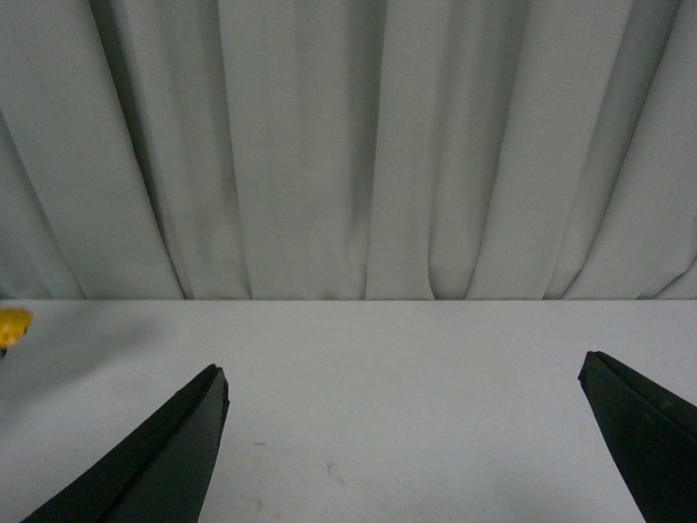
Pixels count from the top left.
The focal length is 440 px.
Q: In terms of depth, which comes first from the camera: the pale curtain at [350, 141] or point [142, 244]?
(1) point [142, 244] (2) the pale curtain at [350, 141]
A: (2)
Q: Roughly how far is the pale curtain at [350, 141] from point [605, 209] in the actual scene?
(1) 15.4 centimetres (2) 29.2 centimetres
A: (2)
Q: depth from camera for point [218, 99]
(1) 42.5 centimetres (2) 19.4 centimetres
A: (1)
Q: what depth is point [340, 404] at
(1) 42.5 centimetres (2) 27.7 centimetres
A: (1)
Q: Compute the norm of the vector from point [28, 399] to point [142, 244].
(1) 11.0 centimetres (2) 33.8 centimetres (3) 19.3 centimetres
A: (3)
